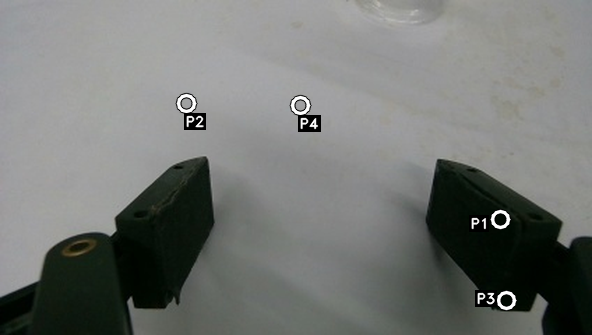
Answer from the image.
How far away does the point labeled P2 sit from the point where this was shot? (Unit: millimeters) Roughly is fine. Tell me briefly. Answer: I'd say 133 mm.
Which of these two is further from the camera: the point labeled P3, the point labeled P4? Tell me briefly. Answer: The point labeled P4, it's more distant.
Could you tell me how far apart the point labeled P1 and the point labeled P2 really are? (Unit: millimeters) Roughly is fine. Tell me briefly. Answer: About 121 mm, straight-line.
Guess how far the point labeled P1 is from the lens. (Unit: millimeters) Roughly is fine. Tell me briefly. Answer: I'd say 67 mm.
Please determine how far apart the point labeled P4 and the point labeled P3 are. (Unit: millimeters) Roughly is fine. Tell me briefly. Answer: approx 99 mm
